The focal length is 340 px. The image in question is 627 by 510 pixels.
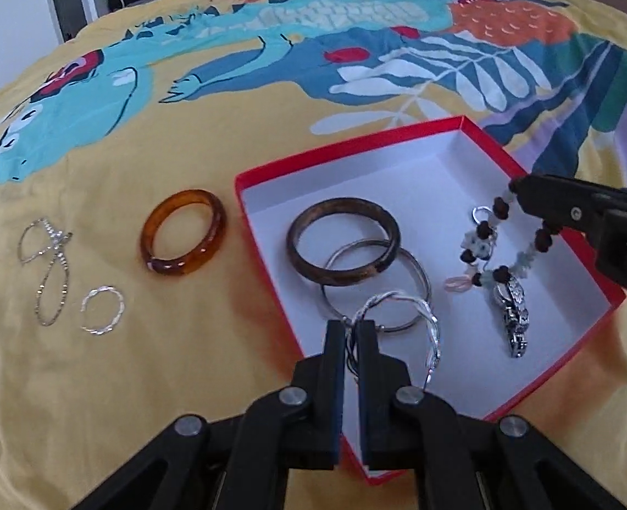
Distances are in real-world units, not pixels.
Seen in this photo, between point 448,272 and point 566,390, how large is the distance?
0.117 meters

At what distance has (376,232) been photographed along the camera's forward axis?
0.777 feet

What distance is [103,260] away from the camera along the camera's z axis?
0.785 ft

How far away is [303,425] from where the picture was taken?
0.237ft

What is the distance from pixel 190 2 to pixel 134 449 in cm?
100.9

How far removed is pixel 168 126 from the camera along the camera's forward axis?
0.327 metres

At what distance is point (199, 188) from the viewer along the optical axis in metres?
0.263

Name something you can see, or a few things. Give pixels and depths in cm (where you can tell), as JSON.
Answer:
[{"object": "red box", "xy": [560, 339], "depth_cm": 18.1}, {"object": "beaded bracelet", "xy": [488, 251]}, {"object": "twisted silver bangle", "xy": [432, 327]}]

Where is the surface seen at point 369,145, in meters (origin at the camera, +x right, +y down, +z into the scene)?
(0.042, -0.084, 0.249)

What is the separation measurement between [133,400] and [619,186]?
44.7 centimetres

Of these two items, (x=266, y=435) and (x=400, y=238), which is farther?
(x=400, y=238)

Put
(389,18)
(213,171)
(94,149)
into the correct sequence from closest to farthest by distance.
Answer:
1. (213,171)
2. (94,149)
3. (389,18)

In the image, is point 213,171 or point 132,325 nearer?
point 132,325

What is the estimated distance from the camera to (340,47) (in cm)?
41.7

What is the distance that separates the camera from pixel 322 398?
0.081 meters

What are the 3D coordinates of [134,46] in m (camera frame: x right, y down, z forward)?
(-0.374, -0.406, 0.513)

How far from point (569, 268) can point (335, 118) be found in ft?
0.813

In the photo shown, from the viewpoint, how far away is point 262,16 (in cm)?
52.8
